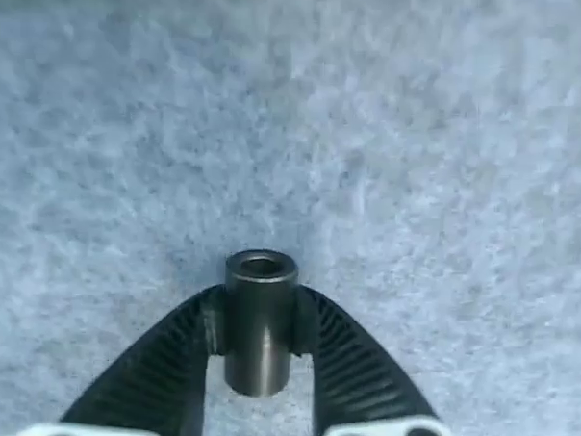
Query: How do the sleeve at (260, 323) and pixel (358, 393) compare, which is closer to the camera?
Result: pixel (358, 393)
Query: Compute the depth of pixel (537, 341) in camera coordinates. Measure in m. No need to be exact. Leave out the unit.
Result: 0.14
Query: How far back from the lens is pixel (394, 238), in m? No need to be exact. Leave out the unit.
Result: 0.12
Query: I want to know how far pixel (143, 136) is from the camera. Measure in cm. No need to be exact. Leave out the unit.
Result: 11
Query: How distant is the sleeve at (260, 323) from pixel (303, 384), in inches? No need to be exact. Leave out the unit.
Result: 2
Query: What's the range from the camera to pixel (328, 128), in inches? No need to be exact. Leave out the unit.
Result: 4
